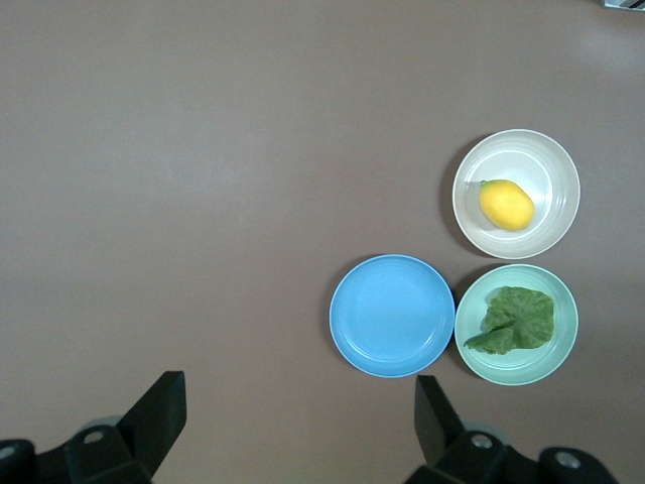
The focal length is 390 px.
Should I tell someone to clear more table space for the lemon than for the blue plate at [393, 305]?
no

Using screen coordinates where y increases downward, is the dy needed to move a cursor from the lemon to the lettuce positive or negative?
positive

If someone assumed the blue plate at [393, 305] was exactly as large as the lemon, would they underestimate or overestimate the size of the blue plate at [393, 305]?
underestimate

